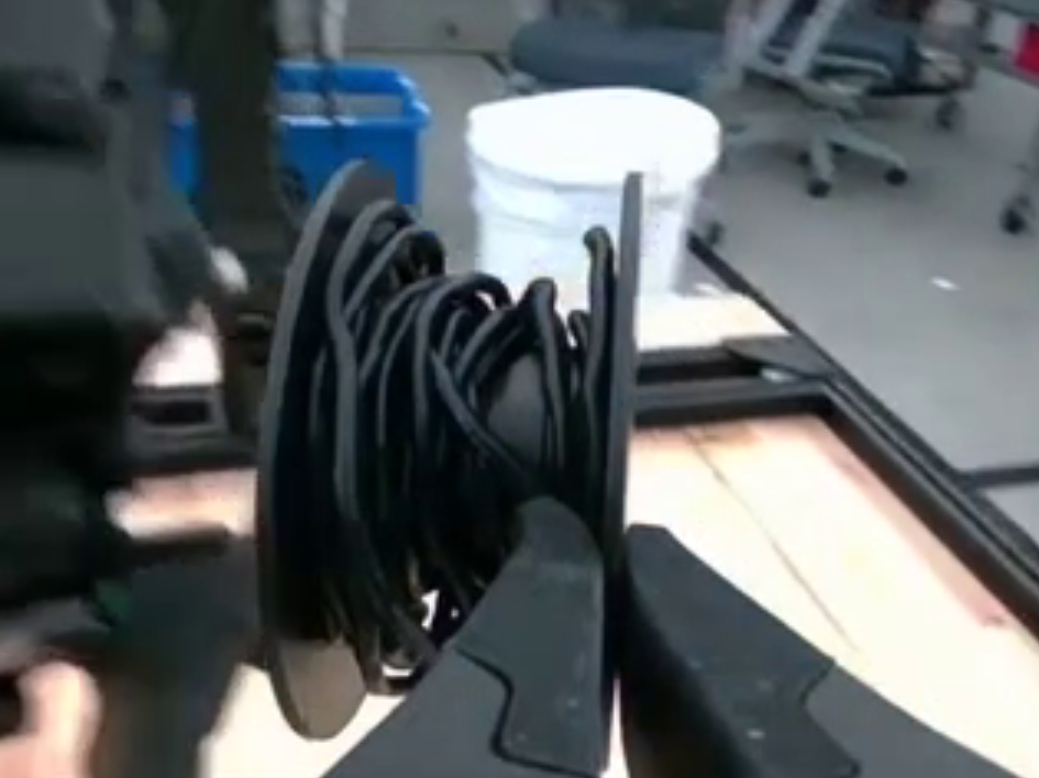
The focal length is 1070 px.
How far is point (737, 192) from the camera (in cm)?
345.2
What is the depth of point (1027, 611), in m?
0.550
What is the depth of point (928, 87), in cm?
403.7
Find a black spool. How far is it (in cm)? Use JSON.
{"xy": [446, 410], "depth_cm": 12.4}
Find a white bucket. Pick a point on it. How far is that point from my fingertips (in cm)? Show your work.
Where the fingertips would meet: at (610, 562), depth ≈ 10.9 cm
White bucket: at (555, 143), depth ≈ 174.5 cm
Forward = object depth − fingertip depth = 174.5 − 10.9 = 163.6 cm
Right of the fingertips ≈ 6.9 cm
Down from the fingertips ≈ -40.7 cm
Distance = √(forward² + right² + down²) = √(163.6² + 6.9² + (-40.7)²) = 168.7 cm
